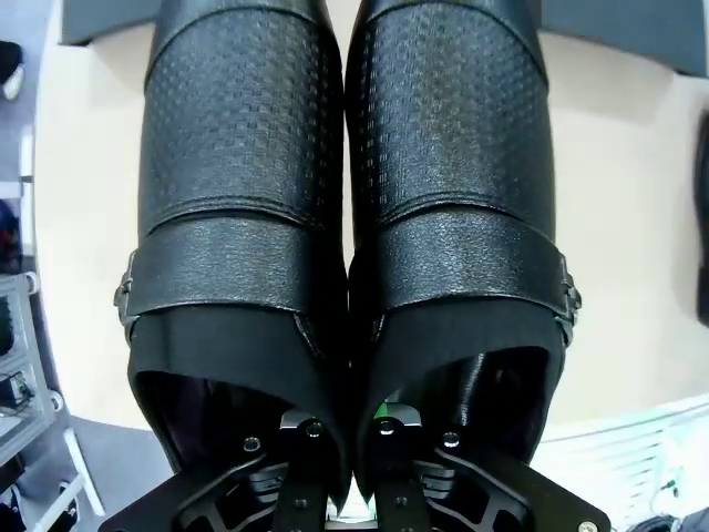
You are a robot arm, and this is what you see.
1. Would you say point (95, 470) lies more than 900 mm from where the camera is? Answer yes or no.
Yes.
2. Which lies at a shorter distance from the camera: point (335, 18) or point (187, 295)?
Point (187, 295).
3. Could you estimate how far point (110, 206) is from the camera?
Roughly 331 mm.
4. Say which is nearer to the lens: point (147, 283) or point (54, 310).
Point (147, 283).
